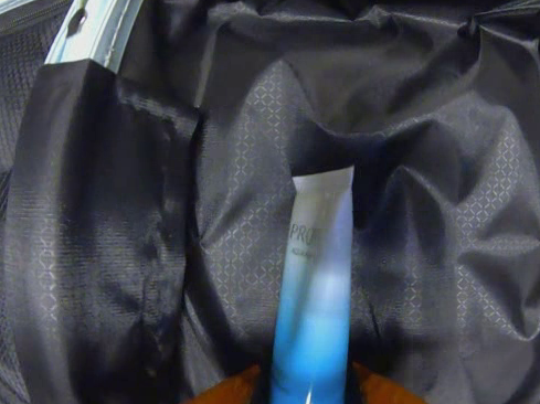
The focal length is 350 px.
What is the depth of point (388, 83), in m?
0.14
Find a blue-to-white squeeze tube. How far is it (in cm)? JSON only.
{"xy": [313, 309], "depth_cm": 11.3}
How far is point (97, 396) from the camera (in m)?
0.08
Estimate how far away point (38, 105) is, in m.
0.07
